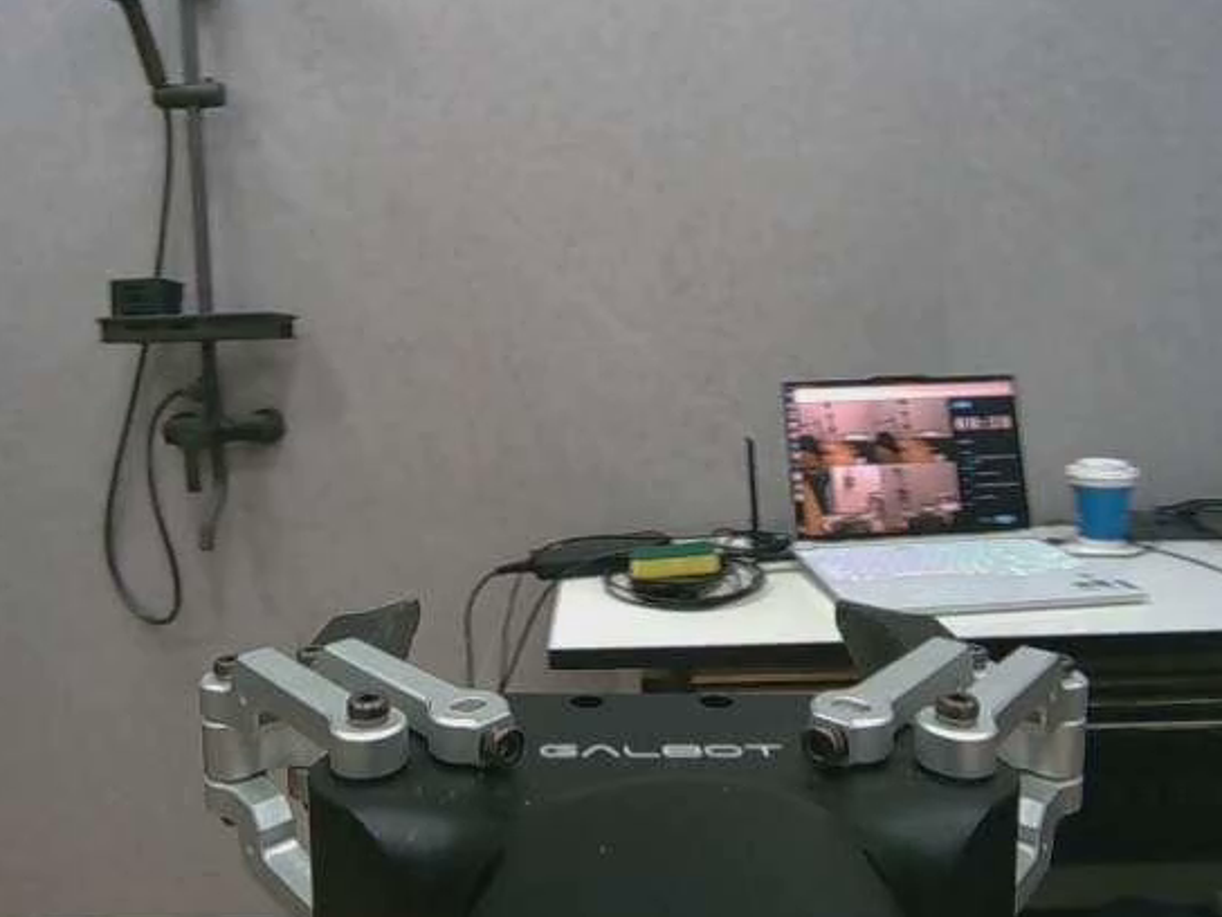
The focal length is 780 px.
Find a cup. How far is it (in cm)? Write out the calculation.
Pixel: (1104, 482)
Edges: (1102, 457), (1102, 542)
Size in pixels = 542 - 457 = 85 px
Real size ~ 12.0 cm
Distance = focal length * real size / size in pixels = 780 * 12.0 / 85 = 110.1 cm
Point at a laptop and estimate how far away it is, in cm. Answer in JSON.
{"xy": [904, 466], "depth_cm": 107.8}
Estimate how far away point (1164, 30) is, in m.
1.24
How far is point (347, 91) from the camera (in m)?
1.21
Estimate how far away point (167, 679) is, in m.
1.27
